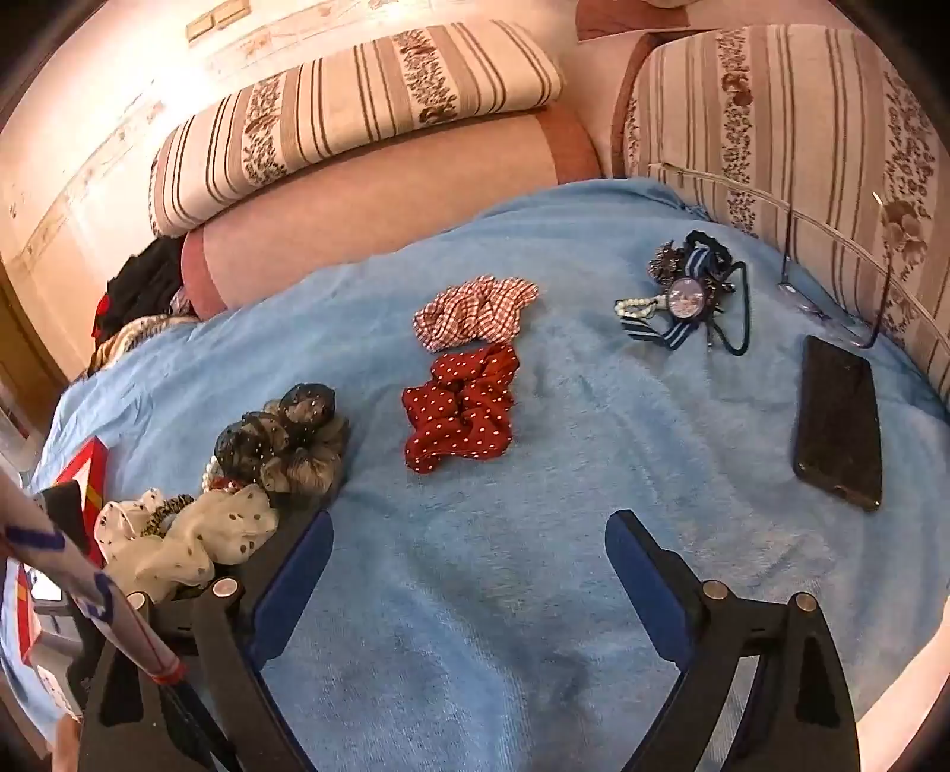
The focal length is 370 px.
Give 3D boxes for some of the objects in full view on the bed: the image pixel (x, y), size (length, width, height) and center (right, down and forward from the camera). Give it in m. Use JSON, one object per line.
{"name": "red polka dot scrunchie", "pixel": [463, 410], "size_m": [0.079, 0.065, 0.027], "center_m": [-0.008, 0.014, 0.223]}

